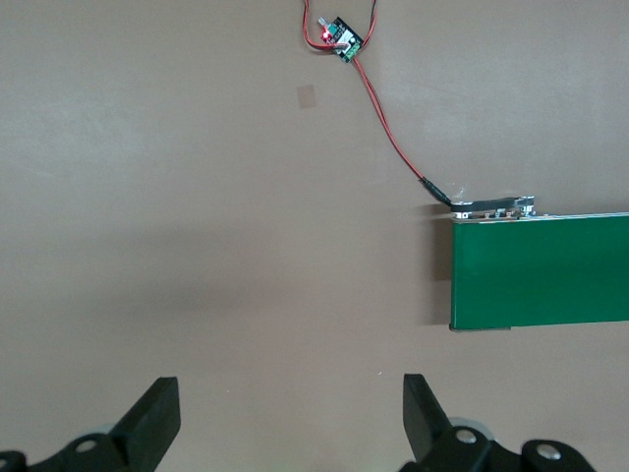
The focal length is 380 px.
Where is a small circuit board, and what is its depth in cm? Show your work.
Location: (337, 33)
Opposite edges: (320, 18), (356, 53)
Size in the image = sqrt((356 - 320)**2 + (53 - 18)**2) = 50 px
Physical size ~ 6.6 cm
Distance = focal length * physical size / size in the image = 380 * 6.6 / 50 = 50.2 cm
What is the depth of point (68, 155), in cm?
54.4
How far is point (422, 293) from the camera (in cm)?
58.5
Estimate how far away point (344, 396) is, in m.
0.620
